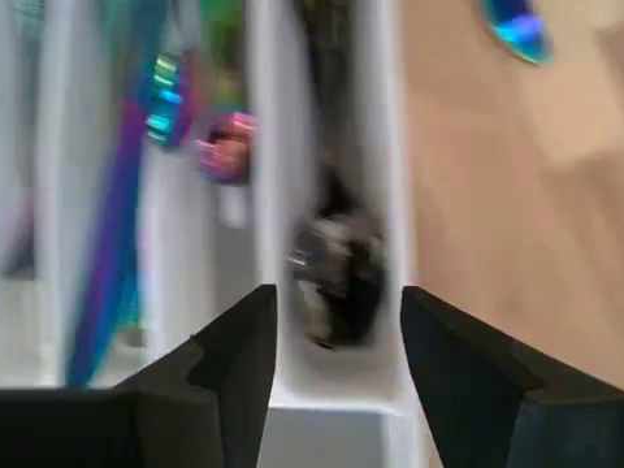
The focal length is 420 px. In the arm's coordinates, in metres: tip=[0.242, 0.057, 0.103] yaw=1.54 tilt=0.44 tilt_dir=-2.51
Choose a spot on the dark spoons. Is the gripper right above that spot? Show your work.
Dark spoons: at (337, 274)
Where the gripper would land: (377, 269)
Gap right in the image ≈ -0.017 m
Gap up in the image ≈ -0.003 m
Image right, in the arm's axes = (cos(yaw), sin(yaw)) = (cos(1.54), sin(1.54)) = (0.031, 1.000)
Image up, in the arm's axes = (-sin(yaw), cos(yaw)) = (-1.000, 0.031)
Move = gap right · image right + gap up · image up = -0.017 · (0.031, 1.000) + (-0.003) · (-1.000, 0.031) = (0.002, -0.017) m
Goal = tip + move = (0.242, 0.057) + (0.002, -0.017) = (0.244, 0.040) m
Length of the move = √(0.002² + (-0.017)²) = 0.017 m
Lined up (within 0.02 m)? 0.017 < 0.02, so yes
